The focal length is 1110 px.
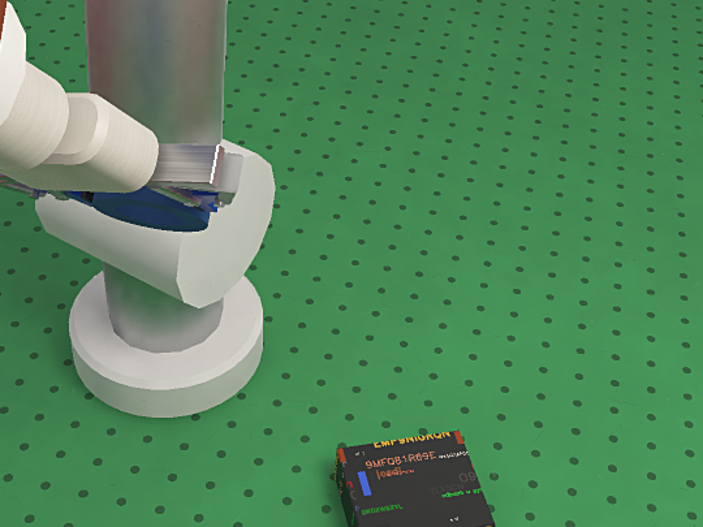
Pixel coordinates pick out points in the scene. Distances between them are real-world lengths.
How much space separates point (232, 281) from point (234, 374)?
6.7 centimetres

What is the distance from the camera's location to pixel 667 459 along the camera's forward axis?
69.5 centimetres

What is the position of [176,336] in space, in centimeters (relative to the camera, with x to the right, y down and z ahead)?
(-10.8, 4.5, 68.0)

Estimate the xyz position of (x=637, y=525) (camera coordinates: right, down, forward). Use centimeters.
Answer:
(16.8, 15.4, 65.9)

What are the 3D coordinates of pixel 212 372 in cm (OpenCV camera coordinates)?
(-8.5, 6.7, 68.1)

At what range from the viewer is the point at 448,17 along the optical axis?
106.8 centimetres

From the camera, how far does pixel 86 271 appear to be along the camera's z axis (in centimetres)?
78.7

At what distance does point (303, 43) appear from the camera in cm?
102.0

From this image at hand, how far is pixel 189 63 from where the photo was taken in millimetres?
561

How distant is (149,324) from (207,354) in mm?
43

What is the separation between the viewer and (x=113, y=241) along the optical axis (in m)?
0.614

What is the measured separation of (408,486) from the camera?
63.5 centimetres

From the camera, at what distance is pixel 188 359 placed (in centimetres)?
68.5

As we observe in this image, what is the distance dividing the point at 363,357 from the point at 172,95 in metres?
0.251

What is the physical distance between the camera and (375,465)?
2.113 feet
